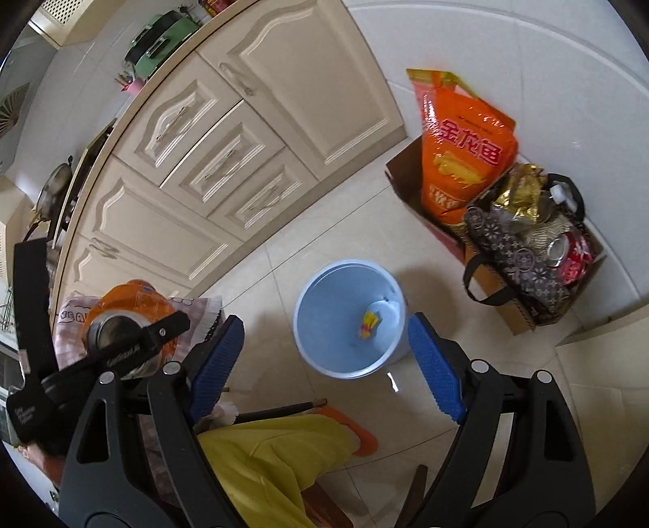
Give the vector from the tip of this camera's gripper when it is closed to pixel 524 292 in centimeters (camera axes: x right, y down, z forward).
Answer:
(33.5, 3.4, 19.3)

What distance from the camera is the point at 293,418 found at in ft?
1.46

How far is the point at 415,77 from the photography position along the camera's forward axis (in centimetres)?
44.9

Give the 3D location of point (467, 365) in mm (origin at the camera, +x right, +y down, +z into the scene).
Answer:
(50, 41, 72)

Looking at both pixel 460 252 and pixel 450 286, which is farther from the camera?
pixel 450 286

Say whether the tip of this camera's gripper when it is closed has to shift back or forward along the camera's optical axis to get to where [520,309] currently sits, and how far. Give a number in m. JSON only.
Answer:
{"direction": "forward", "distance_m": 0.173}

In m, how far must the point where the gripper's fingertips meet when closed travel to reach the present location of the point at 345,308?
0.56

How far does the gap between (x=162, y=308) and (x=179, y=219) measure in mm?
753

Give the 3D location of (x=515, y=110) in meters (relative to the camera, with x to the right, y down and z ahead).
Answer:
(0.343, -0.252, 0.302)

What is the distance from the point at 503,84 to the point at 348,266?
1.604 ft

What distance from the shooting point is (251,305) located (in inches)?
38.87

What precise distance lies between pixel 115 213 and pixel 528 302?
1.18 meters

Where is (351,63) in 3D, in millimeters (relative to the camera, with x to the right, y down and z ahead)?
(79, -582, 622)

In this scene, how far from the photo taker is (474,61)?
299 mm

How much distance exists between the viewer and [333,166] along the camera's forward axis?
3.009 ft

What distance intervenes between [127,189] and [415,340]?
92.0 centimetres

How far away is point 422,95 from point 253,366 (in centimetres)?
102.5

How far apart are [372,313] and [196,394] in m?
0.67

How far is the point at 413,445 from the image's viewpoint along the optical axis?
1.626ft

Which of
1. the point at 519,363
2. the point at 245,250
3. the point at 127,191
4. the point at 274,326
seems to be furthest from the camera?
the point at 245,250

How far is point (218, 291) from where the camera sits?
113.0 centimetres

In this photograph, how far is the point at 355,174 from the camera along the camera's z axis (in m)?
0.99

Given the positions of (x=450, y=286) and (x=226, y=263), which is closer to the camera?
(x=450, y=286)

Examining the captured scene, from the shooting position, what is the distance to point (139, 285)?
19.2cm

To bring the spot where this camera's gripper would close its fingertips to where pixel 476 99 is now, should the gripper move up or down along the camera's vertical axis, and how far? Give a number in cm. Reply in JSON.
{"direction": "up", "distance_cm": 34.2}

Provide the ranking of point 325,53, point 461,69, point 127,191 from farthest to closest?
1. point 127,191
2. point 325,53
3. point 461,69

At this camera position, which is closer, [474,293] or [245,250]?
[474,293]
